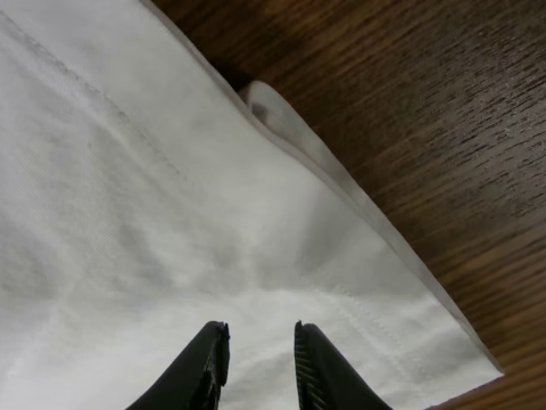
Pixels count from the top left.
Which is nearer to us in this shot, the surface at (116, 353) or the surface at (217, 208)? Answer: the surface at (217, 208)
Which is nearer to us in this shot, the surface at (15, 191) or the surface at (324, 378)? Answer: the surface at (324, 378)
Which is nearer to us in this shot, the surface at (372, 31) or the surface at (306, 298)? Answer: the surface at (372, 31)
